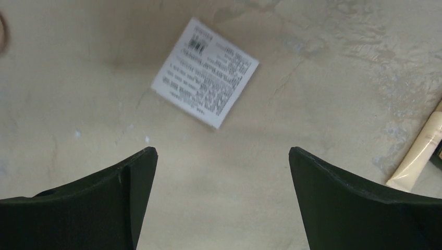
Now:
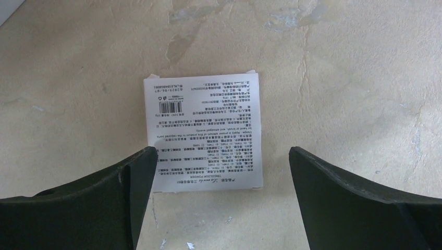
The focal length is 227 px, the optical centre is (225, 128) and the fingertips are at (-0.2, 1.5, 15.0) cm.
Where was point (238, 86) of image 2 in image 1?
[243, 62]
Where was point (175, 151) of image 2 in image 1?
[181, 73]
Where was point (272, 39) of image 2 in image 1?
[280, 50]
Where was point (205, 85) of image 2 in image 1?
[225, 47]
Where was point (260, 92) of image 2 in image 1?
[253, 75]
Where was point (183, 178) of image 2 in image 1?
[175, 92]
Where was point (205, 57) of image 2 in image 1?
[236, 31]
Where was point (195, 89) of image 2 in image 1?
[218, 45]
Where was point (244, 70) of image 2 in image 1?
[253, 55]
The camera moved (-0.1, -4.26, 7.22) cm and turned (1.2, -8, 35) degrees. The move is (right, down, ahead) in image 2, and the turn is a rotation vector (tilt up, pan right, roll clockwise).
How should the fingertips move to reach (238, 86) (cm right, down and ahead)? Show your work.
In image 1: (243, 62)
Lens distortion: small
With the camera's turn undone = (243, 62) rotated by (-1.2, 8, -35) degrees = (233, 59)
Disparity in y = 59 - 86 = -27 px
Pixels from centre = 59 - 128 = -69 px
Depth = (focal length * move down - pixels from centre * move ahead) / disparity = (227 * (-4.26) - (-69) * 7.22) / (-27) = (-967.02 - (-498.18)) / (-27) = -468.84 / (-27) = 17.4 cm
Right of the camera = (x - centre x) * depth / focal length = (238 - 225) * 17.4 / 227 = 1.0 cm
Down from the camera = (y - centre y) * depth / focal length = (86 - 128) * 17.4 / 227 = -3.2 cm
From the fingertips = (right, down, depth) - fingertips = (1.0, -3.2, 17.4) - (-0.2, 1.5, 15.0) = (1.2, -4.7, 2.4) cm
If I closed now, would that point be between the fingertips? no
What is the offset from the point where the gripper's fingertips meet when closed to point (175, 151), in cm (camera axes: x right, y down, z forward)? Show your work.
In image 1: (181, 73)
Lens distortion: small
With the camera's turn undone = (181, 73) rotated by (-1.2, 8, -35) degrees = (190, 104)
Disparity in y = 104 - 151 = -47 px
Pixels from centre = 104 - 128 = -24 px
Depth = (focal length * move down - pixels from centre * move ahead) / disparity = (227 * (-4.26) - (-24) * 7.22) / (-47) = (-967.02 - (-173.28)) / (-47) = -793.74 / (-47) = 16.9 cm
Right of the camera = (x - centre x) * depth / focal length = (175 - 225) * 16.9 / 227 = -3.7 cm
Down from the camera = (y - centre y) * depth / focal length = (151 - 128) * 16.9 / 227 = 1.7 cm
From the fingertips = (right, down, depth) - fingertips = (-3.7, 1.7, 16.9) - (-0.2, 1.5, 15.0) = (-3.5, 0.2, 1.9) cm
If I closed now, would that point be between the fingertips? maybe
